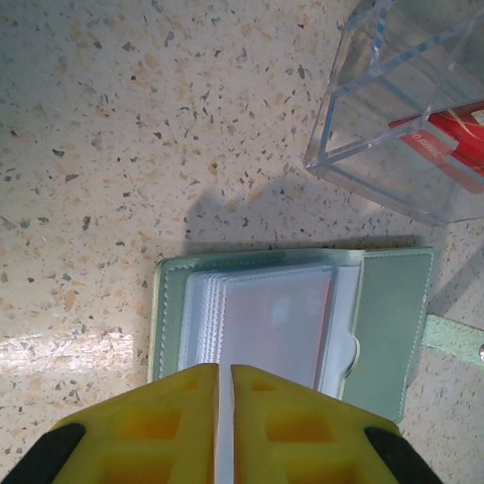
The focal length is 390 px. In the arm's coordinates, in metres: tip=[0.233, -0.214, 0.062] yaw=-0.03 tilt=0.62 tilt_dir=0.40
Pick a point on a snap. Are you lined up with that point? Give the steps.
Snap: pixel (466, 342)
Going straight down, the gripper lands at: (154, 321)
Gap right in the image: about 0.175 m
Gap up in the image: about -0.048 m
Image right, in the arm's axes = (cos(yaw), sin(yaw)) = (cos(-0.03), sin(-0.03)) = (1.000, -0.030)
Image up, in the arm's axes = (-sin(yaw), cos(yaw)) = (0.030, 1.000)
Move = gap right * image right + gap up * image up = 0.175 * (1.000, -0.030) + (-0.048) * (0.030, 1.000) = (0.174, -0.053) m
New position = tip + move = (0.233, -0.214) + (0.174, -0.053) = (0.407, -0.267) m
Length of the move = sqrt(0.174^2 + (-0.053)^2) = 0.182 m
Lined up (within 0.02 m)? 0.182 >= 0.02, so no
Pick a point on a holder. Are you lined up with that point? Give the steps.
Holder: pixel (380, 313)
Going straight down, the gripper lands at: (154, 321)
Gap right in the image: about 0.119 m
Gap up in the image: about -0.023 m (measured in the arm's xy plane; from this camera angle, the point appears above the landing spot)
Image right, in the arm's axes = (cos(yaw), sin(yaw)) = (cos(-0.03), sin(-0.03)) = (1.000, -0.030)
Image up, in the arm's axes = (-sin(yaw), cos(yaw)) = (0.030, 1.000)
Move = gap right * image right + gap up * image up = 0.119 * (1.000, -0.030) + (-0.023) * (0.030, 1.000) = (0.118, -0.027) m
New position = tip + move = (0.233, -0.214) + (0.118, -0.027) = (0.351, -0.241) m
Length of the move = sqrt(0.118^2 + (-0.027)^2) = 0.121 m
Lined up (within 0.02 m)? 0.121 >= 0.02, so no
